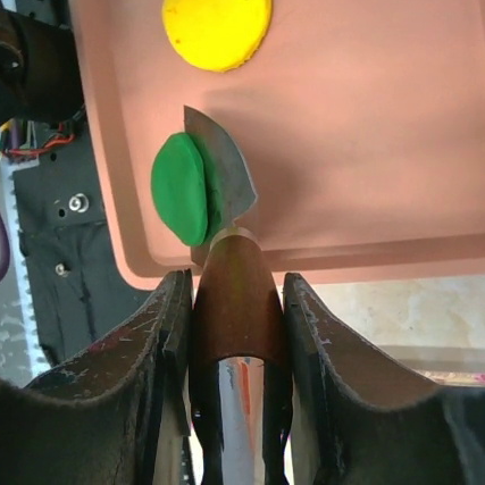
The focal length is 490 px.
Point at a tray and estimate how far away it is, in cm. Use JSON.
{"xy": [409, 144], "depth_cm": 24.5}
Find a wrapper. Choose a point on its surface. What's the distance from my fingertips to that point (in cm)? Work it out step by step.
Where the fingertips would meet: at (240, 283), depth ≈ 14.9 cm
Wrapper: at (178, 187), depth ≈ 26.8 cm
Forward = object depth - fingertip depth = 26.8 - 14.9 = 11.9 cm
Right of the fingertips ≈ -3.7 cm
Down from the fingertips ≈ -3.6 cm
Distance = sqrt(forward^2 + right^2 + down^2) = sqrt(11.9^2 + (-3.7)^2 + (-3.6)^2) = 13.0 cm
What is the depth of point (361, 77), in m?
0.250
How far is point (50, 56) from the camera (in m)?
0.286
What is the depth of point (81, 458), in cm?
4.9
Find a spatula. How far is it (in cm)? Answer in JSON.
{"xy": [228, 167], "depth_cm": 24.0}
